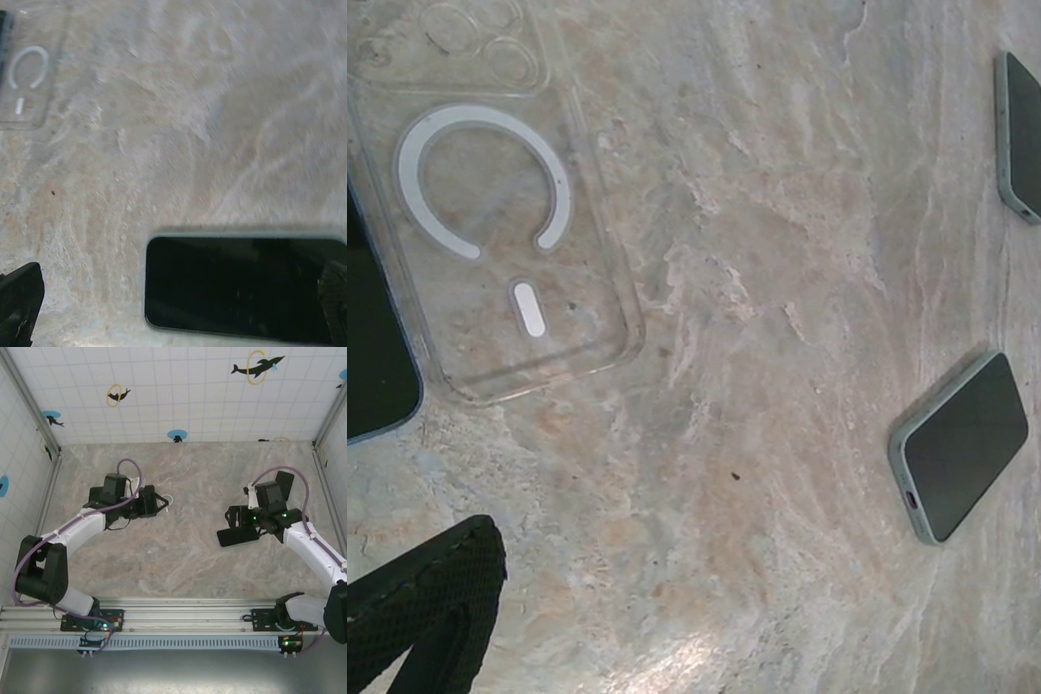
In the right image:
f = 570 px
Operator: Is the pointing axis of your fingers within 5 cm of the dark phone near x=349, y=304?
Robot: No.
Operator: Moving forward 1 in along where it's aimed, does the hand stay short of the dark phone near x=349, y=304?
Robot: Yes.
